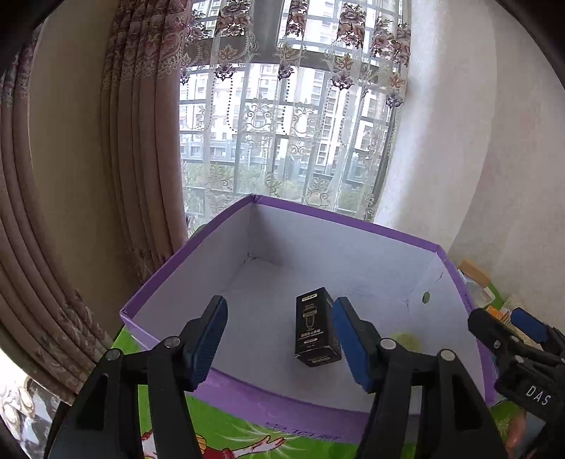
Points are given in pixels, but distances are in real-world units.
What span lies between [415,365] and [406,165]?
79.7cm

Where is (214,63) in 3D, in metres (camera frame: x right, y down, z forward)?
(-0.209, -0.586, 0.504)

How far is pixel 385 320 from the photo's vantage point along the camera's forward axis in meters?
0.275

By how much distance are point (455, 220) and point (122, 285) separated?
1161 millimetres

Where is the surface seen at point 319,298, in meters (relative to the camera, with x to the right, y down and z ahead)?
(0.045, 0.061, 0.236)

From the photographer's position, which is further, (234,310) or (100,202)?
(100,202)

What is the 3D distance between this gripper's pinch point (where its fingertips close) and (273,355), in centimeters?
13.0

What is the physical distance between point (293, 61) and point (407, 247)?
608 millimetres

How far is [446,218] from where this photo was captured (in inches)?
16.64

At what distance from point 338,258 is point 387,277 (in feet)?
0.269

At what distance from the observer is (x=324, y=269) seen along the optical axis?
0.319 meters

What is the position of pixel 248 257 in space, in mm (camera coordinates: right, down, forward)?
(-50, 22, 349)

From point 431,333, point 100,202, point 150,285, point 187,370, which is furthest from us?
point 100,202

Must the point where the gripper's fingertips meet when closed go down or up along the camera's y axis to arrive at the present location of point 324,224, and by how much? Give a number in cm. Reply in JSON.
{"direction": "up", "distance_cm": 6.1}

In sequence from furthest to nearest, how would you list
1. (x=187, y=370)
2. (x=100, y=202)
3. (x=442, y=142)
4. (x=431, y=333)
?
(x=100, y=202)
(x=442, y=142)
(x=431, y=333)
(x=187, y=370)

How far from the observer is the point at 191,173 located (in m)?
0.762

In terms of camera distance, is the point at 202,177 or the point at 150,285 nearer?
the point at 150,285

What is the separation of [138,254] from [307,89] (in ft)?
2.699

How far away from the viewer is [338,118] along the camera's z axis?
1.923 feet

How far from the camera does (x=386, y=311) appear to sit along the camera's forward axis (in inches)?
11.31

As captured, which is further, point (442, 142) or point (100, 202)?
point (100, 202)

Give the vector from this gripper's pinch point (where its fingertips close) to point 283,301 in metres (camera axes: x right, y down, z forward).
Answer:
(0.005, 0.042, 0.157)

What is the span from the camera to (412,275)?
0.926ft

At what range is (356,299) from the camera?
30.3 centimetres

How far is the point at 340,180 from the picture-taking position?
0.706 m

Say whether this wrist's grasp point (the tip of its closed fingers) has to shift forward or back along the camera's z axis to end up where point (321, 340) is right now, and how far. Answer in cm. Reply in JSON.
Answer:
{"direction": "forward", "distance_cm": 6.2}

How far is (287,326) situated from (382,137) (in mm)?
651
